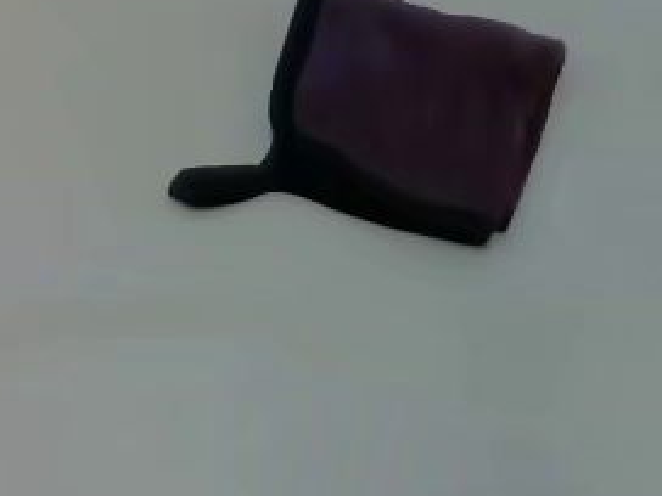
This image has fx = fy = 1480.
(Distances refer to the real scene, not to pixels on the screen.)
How far from the point at 485,76 is the point at 429,446?
16.4 cm
How far from the point at 495,419 is the point at 212,251?
13.2 cm
How far from the point at 285,195 is the point at 37,448?
14.7 cm
Give the depth of the point at 429,446 relative to the camera.
54.6 cm
From the camera, how far is the point at 37,448?
54.2 cm
Let me know the depth of the point at 212,251.
59.4 cm
Estimate the distance from the camera to the point at 485,76.
61.8 cm
The point at 285,195 closer than 100 cm to the lens?
yes
